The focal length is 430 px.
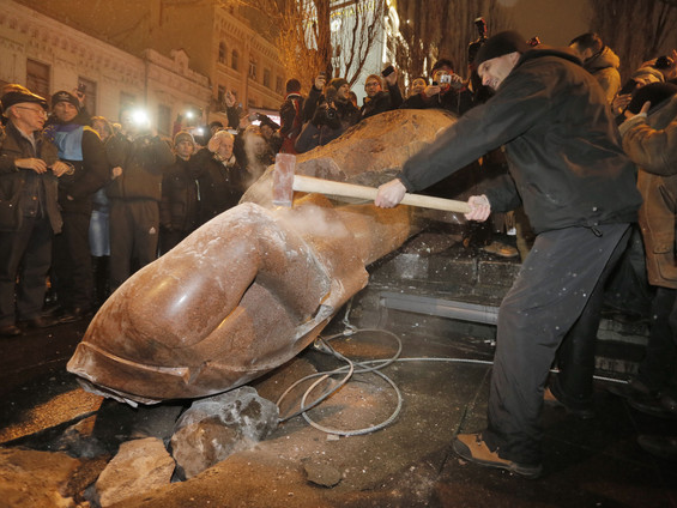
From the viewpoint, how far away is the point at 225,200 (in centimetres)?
579

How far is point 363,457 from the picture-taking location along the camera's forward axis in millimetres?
2205

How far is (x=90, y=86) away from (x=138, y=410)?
21.9m

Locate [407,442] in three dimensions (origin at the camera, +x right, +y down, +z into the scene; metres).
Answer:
(0.38, 1.04, 2.35)

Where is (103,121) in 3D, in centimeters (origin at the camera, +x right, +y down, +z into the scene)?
(-325, -183, 580)

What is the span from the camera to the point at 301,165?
11.1ft

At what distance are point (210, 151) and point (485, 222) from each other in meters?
3.70

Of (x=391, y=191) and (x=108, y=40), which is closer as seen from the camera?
(x=391, y=191)

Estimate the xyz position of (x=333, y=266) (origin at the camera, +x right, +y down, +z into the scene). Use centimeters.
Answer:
(-3, 7, 249)

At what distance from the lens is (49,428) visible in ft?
7.80

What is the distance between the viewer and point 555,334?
2127mm

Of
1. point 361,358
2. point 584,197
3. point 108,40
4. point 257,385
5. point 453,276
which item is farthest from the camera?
point 108,40

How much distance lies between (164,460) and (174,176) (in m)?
4.16

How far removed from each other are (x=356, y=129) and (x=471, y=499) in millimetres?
3291

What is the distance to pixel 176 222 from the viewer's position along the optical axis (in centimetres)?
550

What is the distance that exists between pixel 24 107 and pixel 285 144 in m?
3.14

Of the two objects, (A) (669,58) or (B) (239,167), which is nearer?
(A) (669,58)

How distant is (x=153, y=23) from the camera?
24832 mm

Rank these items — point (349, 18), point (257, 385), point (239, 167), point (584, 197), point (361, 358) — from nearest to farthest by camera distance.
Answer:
point (584, 197)
point (257, 385)
point (361, 358)
point (239, 167)
point (349, 18)

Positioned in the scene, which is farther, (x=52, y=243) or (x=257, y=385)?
(x=52, y=243)

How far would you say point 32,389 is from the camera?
281 centimetres

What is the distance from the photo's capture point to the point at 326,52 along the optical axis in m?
12.3

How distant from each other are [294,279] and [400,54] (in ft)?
51.8
